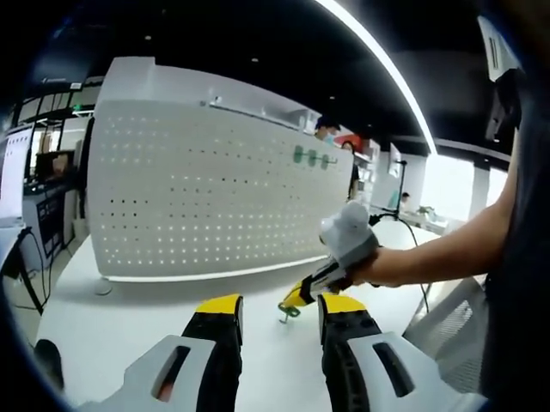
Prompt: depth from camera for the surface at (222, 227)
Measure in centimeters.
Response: Looks like 38.3 cm.

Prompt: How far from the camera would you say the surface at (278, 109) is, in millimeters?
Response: Roughly 3017 mm from the viewpoint.

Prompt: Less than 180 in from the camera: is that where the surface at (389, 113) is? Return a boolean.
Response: True

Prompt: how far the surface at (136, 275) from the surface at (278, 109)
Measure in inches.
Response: Somewhere around 134.0 in.

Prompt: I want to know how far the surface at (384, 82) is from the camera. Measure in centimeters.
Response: I'd say 203.7 cm.

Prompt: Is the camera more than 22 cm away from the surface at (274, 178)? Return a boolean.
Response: True

